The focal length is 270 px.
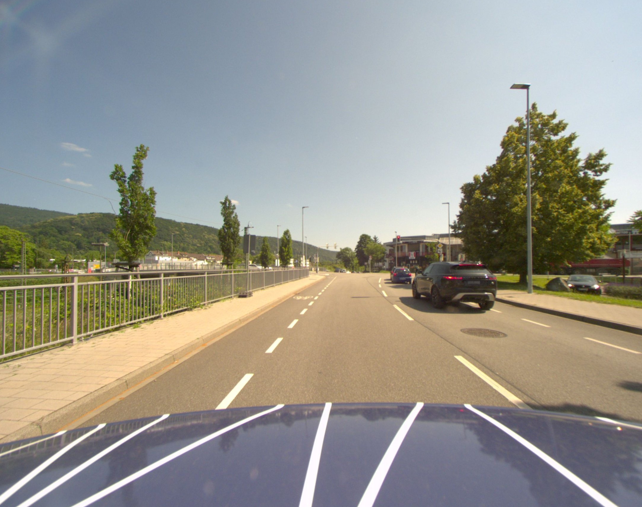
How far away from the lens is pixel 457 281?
27.0 feet

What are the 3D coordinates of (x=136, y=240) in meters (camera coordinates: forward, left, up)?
(8.49, 5.62, 0.38)

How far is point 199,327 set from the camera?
7.09 metres

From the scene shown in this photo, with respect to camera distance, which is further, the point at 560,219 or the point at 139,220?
the point at 560,219

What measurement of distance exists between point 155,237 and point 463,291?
9869 millimetres

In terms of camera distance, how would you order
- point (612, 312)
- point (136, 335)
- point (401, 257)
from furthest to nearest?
point (401, 257) → point (612, 312) → point (136, 335)

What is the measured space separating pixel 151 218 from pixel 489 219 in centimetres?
2017

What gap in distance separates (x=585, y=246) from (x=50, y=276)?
334 ft

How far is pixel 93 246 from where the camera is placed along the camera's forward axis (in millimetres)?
26406

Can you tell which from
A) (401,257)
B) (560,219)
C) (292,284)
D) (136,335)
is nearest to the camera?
(136,335)

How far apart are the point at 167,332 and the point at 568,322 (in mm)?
11096

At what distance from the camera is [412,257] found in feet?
205

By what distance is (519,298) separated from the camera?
12147 mm

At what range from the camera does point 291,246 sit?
97.5ft

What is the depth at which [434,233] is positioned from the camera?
2506 inches

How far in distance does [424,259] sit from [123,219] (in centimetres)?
6236

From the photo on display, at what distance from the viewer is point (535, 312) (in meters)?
9.12

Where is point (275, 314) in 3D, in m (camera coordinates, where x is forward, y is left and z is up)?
(9.63, 1.60, -2.18)

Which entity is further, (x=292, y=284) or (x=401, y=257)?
(x=401, y=257)

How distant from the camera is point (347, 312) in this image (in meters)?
9.73

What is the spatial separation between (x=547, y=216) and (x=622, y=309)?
1045 cm

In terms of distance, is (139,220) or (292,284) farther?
(292,284)

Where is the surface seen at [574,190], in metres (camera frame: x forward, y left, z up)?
(15.21, -14.46, 3.57)
